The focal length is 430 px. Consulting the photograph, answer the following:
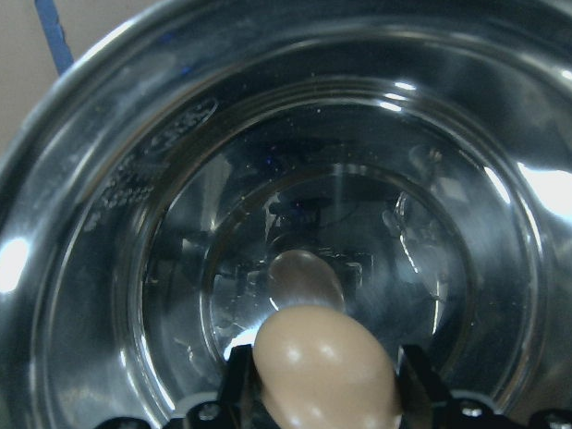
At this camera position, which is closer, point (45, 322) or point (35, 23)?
point (45, 322)

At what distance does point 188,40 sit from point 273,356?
0.102 meters

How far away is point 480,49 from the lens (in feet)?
0.424

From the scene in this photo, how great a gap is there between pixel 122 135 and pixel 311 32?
66mm

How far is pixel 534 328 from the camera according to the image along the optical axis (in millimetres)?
184

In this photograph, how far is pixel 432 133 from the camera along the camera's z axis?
180mm

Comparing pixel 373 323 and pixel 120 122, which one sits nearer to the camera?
pixel 120 122

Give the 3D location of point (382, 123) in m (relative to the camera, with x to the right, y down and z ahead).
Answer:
(0.041, -0.039, 0.182)

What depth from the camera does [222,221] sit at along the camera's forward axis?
21.8 cm

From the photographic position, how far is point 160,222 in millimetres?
186

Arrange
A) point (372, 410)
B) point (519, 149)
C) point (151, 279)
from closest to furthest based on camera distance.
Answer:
point (372, 410), point (519, 149), point (151, 279)

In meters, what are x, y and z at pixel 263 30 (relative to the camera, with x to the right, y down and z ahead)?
(-0.007, -0.054, 0.126)

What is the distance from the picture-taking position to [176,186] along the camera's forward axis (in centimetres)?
18.0

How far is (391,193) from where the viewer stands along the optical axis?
8.39 inches

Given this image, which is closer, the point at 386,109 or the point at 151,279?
the point at 386,109

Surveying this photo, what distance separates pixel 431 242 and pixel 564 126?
90 mm

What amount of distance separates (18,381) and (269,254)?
120 millimetres

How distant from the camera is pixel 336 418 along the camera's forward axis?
5.28 inches

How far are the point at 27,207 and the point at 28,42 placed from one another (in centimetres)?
17.0

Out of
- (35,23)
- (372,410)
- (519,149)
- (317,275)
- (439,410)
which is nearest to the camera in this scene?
(439,410)

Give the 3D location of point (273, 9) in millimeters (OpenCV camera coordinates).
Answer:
(-4, -58, 121)

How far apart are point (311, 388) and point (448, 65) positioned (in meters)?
0.113

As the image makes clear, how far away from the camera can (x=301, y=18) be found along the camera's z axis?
0.125m
